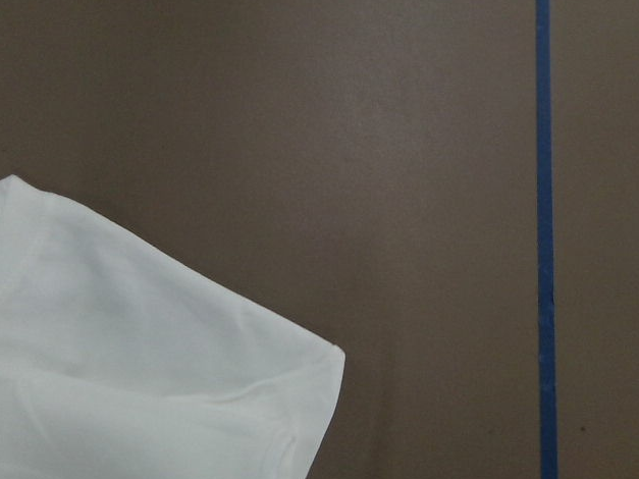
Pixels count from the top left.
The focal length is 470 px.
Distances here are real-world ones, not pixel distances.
From the spot at pixel (45, 179) to the spot at pixel (365, 139) it is 19 centimeters.
The spot at pixel (523, 203) and the spot at pixel (606, 200) sit about 6 centimeters from each other.
Of the spot at pixel (606, 200) and the spot at pixel (113, 265), the one nearer the lens is the spot at pixel (113, 265).
Measured from the camera, the spot at pixel (98, 74) is 28 centimeters away.
Relative to the camera, the spot at pixel (276, 291) sits at a depth of 27 centimeters.
The distance from the camera to the spot at pixel (365, 139) is 29 centimeters.
The actual distance between the spot at pixel (113, 265) and the spot at pixel (98, 74) is close to 12 centimeters.
